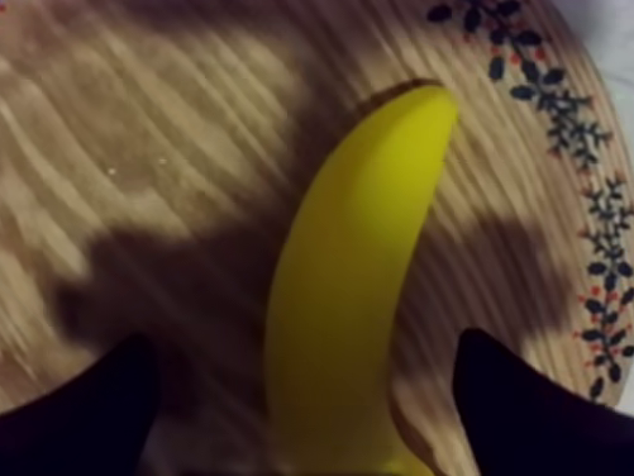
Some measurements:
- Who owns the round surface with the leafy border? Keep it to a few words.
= Can't tell from the photo.
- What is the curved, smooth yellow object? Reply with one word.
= Banana
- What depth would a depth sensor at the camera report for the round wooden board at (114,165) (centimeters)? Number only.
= 12.8
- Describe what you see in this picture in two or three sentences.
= A smooth yellow banana lies on a round surface with a wood-grain look, whose rim is decorated with dark leaves and small red berries. Two dark, blurry gripper fingers reach in from the bottom corners, on either side of the banana. The light is dim, with soft shadows on the surface and something pale beyond its edge.
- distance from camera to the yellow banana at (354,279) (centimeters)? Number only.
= 11.1
